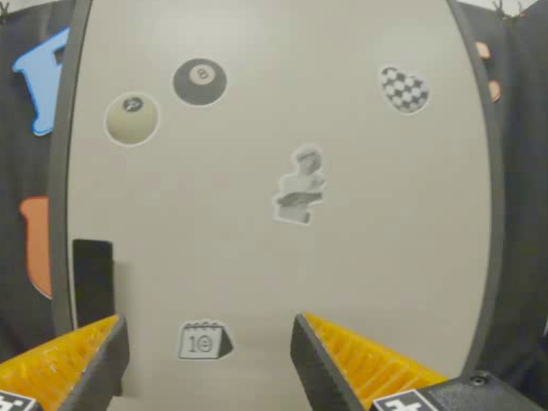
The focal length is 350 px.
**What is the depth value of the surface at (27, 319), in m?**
0.706 meters

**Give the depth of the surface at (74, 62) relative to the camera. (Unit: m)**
0.243 meters

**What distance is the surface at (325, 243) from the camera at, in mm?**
265 millimeters

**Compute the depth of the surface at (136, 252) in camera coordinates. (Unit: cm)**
24.7 centimeters

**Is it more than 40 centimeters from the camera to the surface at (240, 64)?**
no

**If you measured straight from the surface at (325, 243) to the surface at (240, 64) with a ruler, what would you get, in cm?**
18.0 centimeters

